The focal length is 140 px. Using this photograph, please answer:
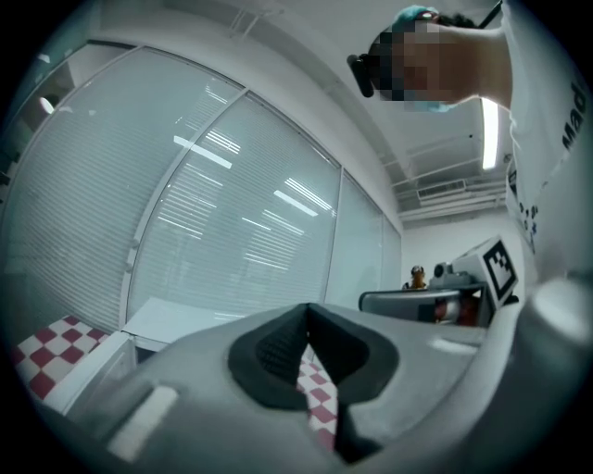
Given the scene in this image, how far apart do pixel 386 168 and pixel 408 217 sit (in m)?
1.203

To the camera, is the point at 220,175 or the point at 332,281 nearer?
the point at 220,175

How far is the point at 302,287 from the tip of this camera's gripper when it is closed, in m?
0.864

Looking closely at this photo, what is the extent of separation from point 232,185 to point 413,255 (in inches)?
139.14

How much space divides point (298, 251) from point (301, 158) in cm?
76.2

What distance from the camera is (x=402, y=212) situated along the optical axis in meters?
2.747

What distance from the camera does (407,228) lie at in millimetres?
2897

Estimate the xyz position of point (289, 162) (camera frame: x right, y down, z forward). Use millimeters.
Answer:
(-82, -560, 988)

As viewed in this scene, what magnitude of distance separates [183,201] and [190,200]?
3.1 centimetres

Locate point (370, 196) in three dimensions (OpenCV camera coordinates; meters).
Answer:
(0.980, -0.551, 1.806)

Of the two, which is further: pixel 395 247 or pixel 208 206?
pixel 395 247

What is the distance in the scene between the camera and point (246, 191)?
0.754 meters

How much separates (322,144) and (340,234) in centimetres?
91.4

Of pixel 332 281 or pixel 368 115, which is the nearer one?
pixel 332 281

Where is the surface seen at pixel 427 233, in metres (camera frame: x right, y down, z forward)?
(2.898, -0.047, 2.535)

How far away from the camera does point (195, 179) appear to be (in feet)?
1.895

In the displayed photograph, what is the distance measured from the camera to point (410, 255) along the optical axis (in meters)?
2.650

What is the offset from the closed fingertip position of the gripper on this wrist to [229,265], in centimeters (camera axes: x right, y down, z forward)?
(-36.6, 9.5, 54.2)

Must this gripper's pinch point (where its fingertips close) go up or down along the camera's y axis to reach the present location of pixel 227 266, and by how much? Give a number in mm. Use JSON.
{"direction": "down", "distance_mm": 99}

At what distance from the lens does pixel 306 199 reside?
41.23 inches

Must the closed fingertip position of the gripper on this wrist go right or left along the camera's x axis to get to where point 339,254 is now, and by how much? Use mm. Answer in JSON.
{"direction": "right", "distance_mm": 344}

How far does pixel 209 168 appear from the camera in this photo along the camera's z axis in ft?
2.064

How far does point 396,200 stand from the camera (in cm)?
275.8

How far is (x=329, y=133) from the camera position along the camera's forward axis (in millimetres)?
1355

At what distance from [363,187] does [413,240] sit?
2182 millimetres

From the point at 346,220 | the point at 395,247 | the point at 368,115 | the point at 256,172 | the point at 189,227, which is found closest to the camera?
the point at 189,227

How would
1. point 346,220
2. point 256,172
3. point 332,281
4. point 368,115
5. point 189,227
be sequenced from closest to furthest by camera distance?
point 189,227 < point 256,172 < point 332,281 < point 346,220 < point 368,115
